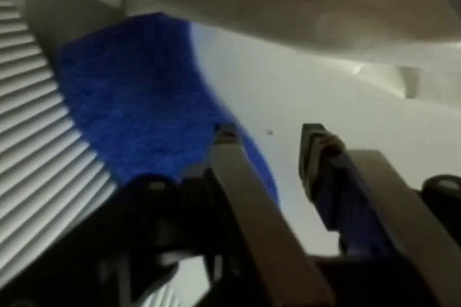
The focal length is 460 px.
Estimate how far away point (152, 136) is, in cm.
20.5
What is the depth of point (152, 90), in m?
0.204
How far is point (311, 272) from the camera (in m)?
0.077
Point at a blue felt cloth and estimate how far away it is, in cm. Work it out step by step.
Position in the image: (147, 113)
Endpoints: (80, 130), (201, 76)
Size in pixels = sqrt((201 - 80)^2 + (130 - 76)^2) = 133 px
Actual size: about 6.0 cm
Distance from the camera = focal length * actual size / size in pixels = 460 * 6.0 / 133 = 20.8 cm
